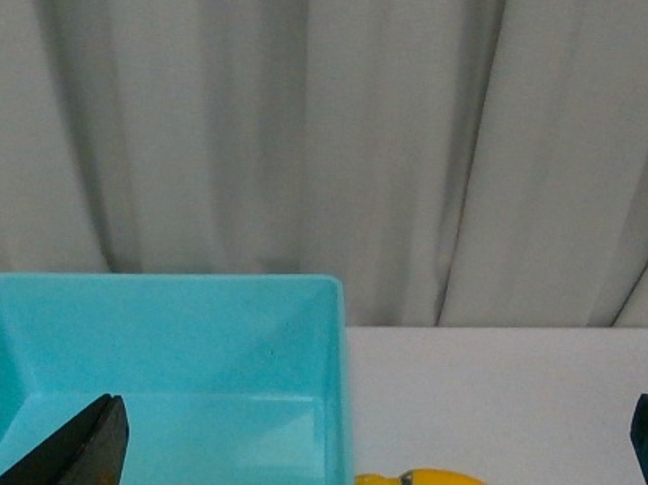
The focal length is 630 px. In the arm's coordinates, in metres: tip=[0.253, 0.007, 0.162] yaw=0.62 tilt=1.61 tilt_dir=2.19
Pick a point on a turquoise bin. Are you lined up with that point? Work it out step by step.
Turquoise bin: pixel (338, 355)
Where the gripper would land if lowered vertically: below the image
Gap right in the image ~ 0.010 m
Gap up in the image ~ 0.222 m
Image right, in the arm's axes = (cos(yaw), sin(yaw)) = (cos(0.62), sin(0.62)) = (0.814, 0.581)
Image up, in the arm's axes = (-sin(yaw), cos(yaw)) = (-0.581, 0.814)
Move = gap right * image right + gap up * image up = 0.010 * (0.814, 0.581) + 0.222 * (-0.581, 0.814) = (-0.121, 0.187) m
New position = tip + move = (0.253, 0.007) + (-0.121, 0.187) = (0.132, 0.194) m
Distance to move = sqrt((-0.121)**2 + 0.187**2) = 0.223 m
Lined up (within 0.02 m)? 0.223 >= 0.02, so no
